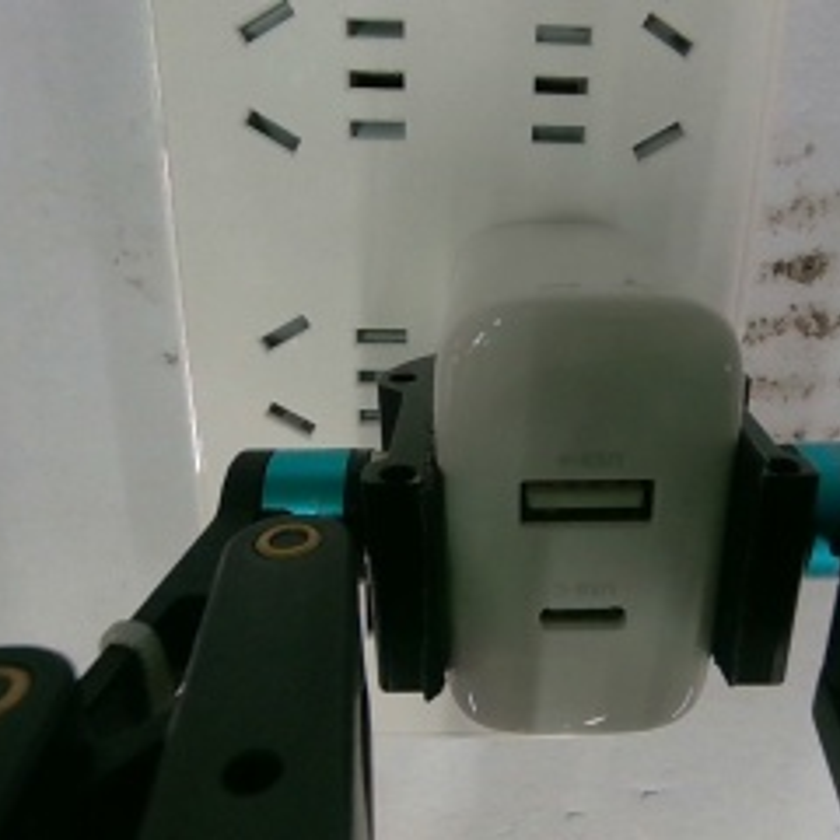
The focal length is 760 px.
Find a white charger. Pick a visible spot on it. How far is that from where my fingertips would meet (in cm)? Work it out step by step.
Where the fingertips would meet: pixel (541, 477), depth ≈ 11.2 cm
White charger: pixel (589, 365), depth ≈ 8.1 cm
Forward = object depth − fingertip depth = 8.1 − 11.2 = -3.1 cm
Right of the fingertips ≈ 0.3 cm
Down from the fingertips ≈ -1.4 cm
Straight-line distance = √(forward² + right² + down²) = √((-3.1)² + 0.3² + (-1.4)²) = 3.4 cm
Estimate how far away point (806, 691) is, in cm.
17.8
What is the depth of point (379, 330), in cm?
11.6
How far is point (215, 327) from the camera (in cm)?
11.5
